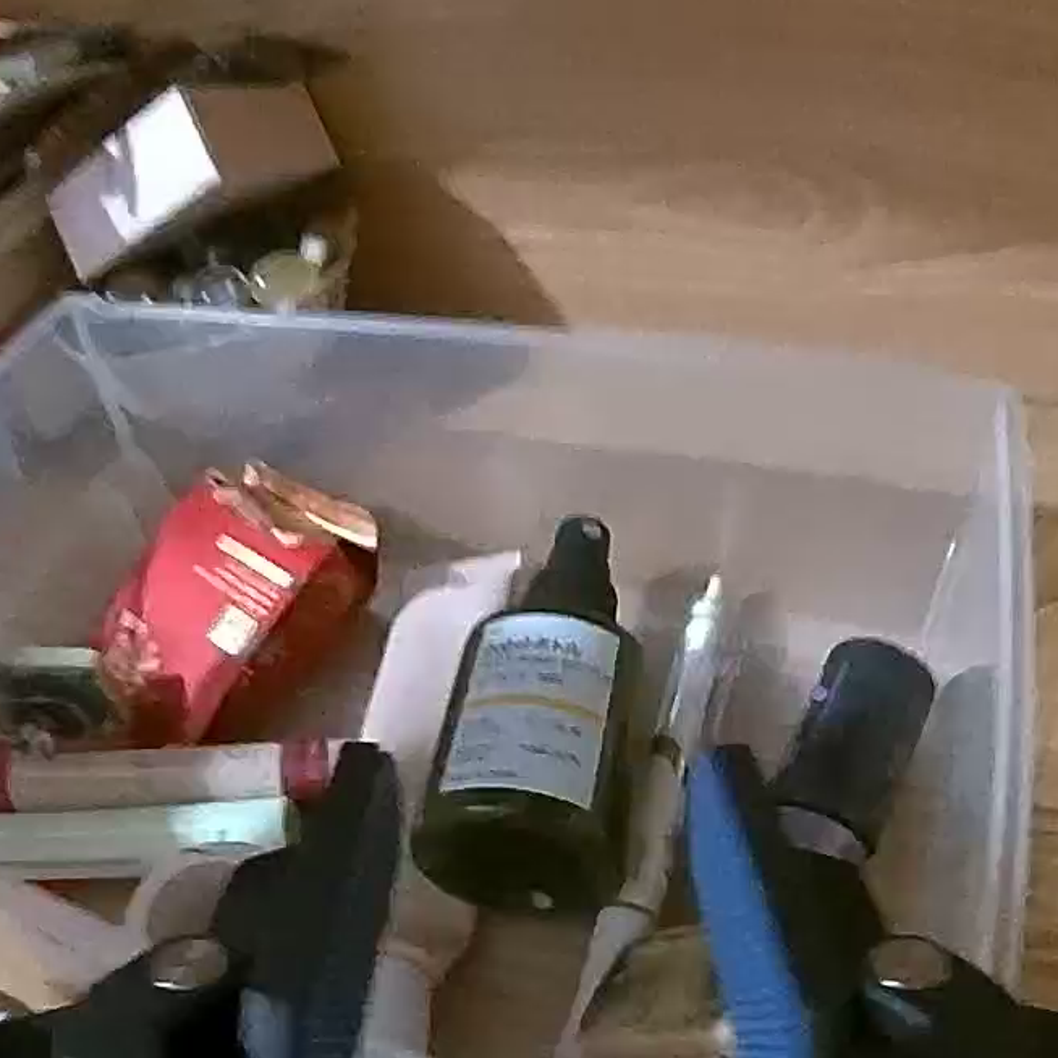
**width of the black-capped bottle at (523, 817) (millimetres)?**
around 34 mm

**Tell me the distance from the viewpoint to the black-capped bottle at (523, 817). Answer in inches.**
around 6.8 in

